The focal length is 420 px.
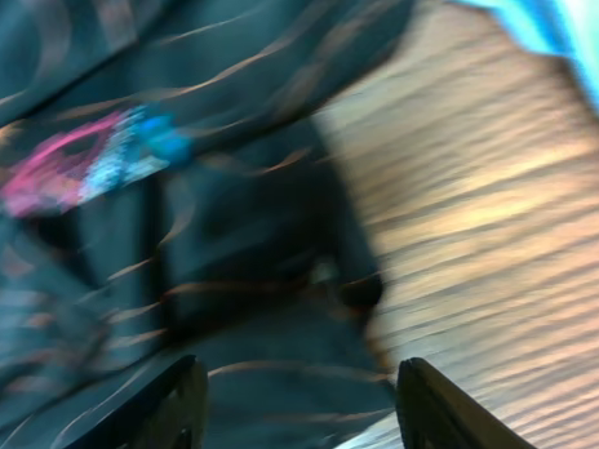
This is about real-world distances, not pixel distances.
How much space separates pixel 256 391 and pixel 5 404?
8.6cm

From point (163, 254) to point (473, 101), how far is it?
0.105 meters

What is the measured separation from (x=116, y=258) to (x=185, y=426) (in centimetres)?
6.7

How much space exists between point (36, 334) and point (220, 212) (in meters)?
0.074

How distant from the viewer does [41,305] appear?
0.441 ft

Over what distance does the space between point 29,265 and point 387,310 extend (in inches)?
4.53

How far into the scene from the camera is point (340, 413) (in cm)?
14.2

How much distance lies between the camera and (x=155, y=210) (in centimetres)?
12.9

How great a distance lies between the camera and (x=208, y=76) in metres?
0.120

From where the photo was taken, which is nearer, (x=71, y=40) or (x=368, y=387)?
(x=71, y=40)

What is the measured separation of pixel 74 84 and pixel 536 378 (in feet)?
0.575

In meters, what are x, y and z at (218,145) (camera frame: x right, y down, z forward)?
(-0.024, -0.024, 0.124)

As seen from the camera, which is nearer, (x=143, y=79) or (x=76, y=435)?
(x=143, y=79)

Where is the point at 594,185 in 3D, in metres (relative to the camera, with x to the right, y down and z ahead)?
(0.092, -0.012, 0.129)

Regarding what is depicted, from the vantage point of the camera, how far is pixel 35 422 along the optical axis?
0.471 feet

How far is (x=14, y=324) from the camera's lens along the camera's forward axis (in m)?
0.136

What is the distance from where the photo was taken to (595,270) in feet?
0.443

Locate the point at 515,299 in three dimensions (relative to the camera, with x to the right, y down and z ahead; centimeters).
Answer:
(7.1, 2.5, 13.6)

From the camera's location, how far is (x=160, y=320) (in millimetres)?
136

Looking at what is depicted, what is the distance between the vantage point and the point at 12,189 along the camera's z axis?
0.411ft
